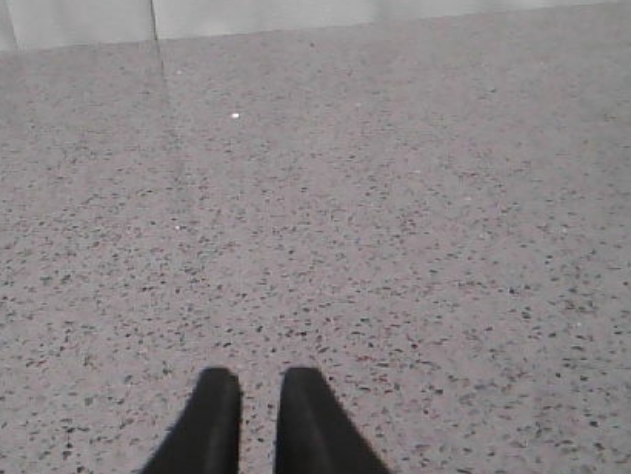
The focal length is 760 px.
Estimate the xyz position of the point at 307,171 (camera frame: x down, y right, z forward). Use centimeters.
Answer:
(-3.2, -0.4, 36.8)

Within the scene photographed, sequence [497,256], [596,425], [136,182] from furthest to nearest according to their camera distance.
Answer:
[136,182] → [497,256] → [596,425]

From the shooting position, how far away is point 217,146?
403mm

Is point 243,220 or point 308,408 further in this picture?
point 243,220

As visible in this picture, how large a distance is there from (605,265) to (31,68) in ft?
1.468

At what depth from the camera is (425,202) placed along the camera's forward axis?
331mm

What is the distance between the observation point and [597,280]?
0.271 meters

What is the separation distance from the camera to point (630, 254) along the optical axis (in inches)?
11.21

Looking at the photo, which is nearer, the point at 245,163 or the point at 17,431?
the point at 17,431

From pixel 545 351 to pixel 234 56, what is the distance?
0.376m

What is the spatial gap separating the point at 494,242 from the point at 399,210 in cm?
4.6

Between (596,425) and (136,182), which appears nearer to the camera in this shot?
(596,425)

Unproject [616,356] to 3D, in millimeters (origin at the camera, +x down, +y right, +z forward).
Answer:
(35, 89, 236)

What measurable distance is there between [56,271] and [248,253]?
0.254ft

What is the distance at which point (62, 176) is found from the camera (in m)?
0.382

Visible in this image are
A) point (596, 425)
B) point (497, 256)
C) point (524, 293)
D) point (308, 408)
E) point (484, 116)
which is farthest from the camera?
point (484, 116)

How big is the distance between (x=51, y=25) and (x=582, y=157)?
431mm

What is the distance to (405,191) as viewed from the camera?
1.119ft

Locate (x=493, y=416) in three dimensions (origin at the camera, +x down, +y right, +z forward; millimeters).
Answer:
(49, 49, 217)

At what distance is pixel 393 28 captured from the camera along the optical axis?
58.6cm

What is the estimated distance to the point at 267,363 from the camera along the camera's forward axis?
241 mm

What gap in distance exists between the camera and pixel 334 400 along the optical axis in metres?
0.103

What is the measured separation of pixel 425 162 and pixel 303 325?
0.139 meters
